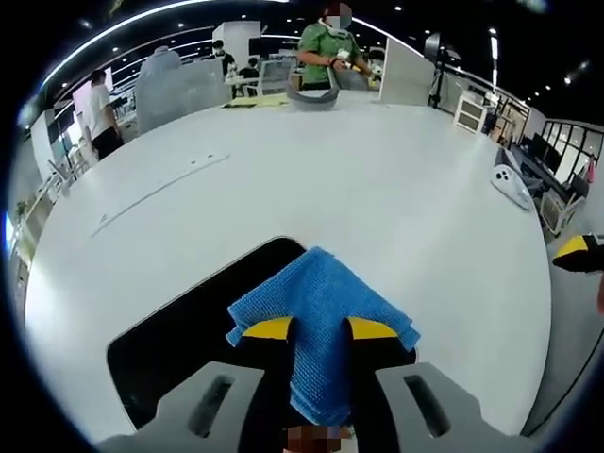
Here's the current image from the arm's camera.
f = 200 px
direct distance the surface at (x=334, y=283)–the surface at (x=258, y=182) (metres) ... 0.18
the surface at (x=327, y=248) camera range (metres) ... 0.18
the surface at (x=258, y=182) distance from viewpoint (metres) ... 0.25
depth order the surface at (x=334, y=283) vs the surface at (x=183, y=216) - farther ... surface at (x=183, y=216)
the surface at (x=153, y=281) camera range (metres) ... 0.14
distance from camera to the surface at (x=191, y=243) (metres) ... 0.18
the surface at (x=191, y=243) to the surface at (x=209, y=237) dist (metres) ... 0.02
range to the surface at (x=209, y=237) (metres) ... 0.18
